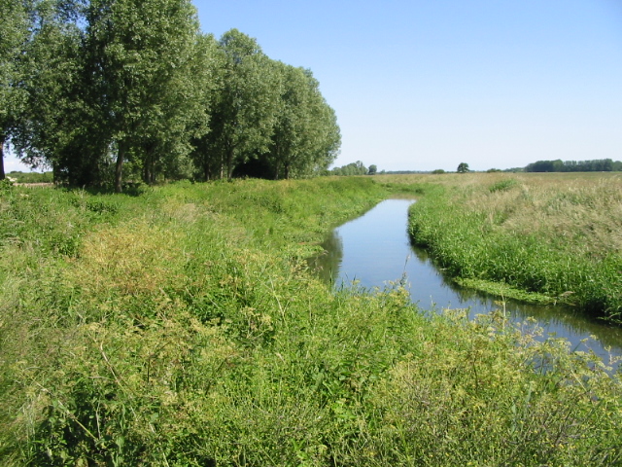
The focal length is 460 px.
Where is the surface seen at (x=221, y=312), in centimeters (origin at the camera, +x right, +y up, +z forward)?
(-104, -92, 537)

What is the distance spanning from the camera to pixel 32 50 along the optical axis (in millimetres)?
17750

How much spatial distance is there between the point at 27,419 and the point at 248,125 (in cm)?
2852

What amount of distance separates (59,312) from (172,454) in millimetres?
2782

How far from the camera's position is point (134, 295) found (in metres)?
5.40

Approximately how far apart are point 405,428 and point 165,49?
60.0 ft

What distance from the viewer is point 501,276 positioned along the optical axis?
11625mm

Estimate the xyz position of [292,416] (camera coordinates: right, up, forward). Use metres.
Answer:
(-0.13, -1.25, 3.14)

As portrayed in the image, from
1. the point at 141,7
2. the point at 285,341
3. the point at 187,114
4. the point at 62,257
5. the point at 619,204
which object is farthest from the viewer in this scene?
the point at 187,114

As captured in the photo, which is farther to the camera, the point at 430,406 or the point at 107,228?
the point at 107,228

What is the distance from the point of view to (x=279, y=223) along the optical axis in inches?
726

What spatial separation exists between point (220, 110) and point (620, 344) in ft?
87.0

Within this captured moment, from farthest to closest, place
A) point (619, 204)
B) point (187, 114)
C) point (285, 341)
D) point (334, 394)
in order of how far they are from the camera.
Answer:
1. point (187, 114)
2. point (619, 204)
3. point (285, 341)
4. point (334, 394)

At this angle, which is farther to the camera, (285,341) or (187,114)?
(187,114)

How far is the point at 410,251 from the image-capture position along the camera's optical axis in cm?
1658

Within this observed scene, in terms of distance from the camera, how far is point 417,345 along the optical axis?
15.7ft

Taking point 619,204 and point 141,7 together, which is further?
point 141,7

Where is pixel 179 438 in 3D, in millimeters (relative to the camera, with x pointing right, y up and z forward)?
(-936, -1453, 3285)

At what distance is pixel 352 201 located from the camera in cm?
3325

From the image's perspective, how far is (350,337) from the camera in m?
4.68

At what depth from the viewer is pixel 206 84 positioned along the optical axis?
75.4ft

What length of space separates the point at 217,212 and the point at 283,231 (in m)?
2.81

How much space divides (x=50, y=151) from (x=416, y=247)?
1597cm
